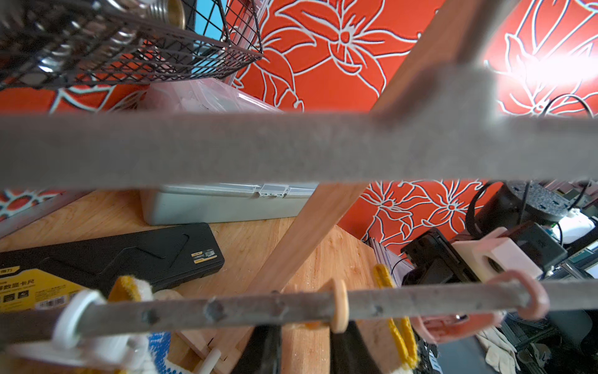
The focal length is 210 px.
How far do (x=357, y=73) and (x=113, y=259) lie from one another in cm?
64.4

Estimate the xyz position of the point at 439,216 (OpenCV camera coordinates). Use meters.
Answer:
(0.509, 0.124, 0.779)

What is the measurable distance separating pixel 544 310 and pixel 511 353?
1045mm

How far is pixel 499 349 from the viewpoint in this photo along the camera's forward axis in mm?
709

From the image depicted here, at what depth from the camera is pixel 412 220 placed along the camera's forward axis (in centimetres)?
79.5

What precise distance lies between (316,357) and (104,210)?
1.371ft

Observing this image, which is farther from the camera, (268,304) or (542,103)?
(542,103)

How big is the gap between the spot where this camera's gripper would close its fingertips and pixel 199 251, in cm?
31.1

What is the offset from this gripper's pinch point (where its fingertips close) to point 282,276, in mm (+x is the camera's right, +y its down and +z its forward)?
(-19, 34, 102)

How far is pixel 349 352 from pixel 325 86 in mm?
641

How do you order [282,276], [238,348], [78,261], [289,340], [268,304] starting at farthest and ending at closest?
1. [289,340]
2. [238,348]
3. [78,261]
4. [282,276]
5. [268,304]

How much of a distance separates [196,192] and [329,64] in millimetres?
486

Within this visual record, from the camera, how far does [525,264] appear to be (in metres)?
0.176

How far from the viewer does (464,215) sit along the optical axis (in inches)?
30.28

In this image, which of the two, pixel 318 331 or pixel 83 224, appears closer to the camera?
pixel 83 224

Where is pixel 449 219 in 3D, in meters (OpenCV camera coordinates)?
(0.548, 0.134, 0.781)

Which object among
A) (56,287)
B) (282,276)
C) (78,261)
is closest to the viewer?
(282,276)

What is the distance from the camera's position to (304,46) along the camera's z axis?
58.2cm

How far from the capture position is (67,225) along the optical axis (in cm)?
29.0

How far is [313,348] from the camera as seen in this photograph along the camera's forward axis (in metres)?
0.372

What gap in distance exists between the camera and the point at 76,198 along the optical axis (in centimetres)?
32.9

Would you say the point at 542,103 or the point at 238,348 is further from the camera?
the point at 542,103

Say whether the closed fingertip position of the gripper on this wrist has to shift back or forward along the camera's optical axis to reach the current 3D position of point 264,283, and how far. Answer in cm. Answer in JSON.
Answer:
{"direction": "forward", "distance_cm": 11.2}

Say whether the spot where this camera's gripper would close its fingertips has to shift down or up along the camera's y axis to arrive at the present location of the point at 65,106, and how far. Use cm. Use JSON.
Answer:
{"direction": "up", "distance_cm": 14.0}

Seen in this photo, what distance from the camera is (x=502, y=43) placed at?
21.50 inches

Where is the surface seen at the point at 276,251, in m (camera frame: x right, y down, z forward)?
(-0.024, 0.061, 0.192)

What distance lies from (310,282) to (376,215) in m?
0.420
